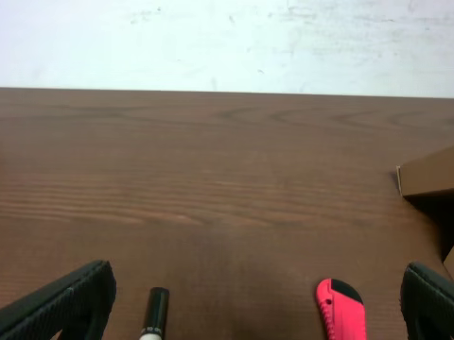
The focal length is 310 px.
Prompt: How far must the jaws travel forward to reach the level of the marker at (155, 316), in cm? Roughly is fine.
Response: 9 cm.

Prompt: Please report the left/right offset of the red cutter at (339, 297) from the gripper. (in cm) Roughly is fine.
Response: 7 cm right.

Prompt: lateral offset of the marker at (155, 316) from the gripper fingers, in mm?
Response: 74 mm left.

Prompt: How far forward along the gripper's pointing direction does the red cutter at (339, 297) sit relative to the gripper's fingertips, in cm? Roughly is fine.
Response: 10 cm.

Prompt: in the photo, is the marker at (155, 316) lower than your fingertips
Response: Yes.

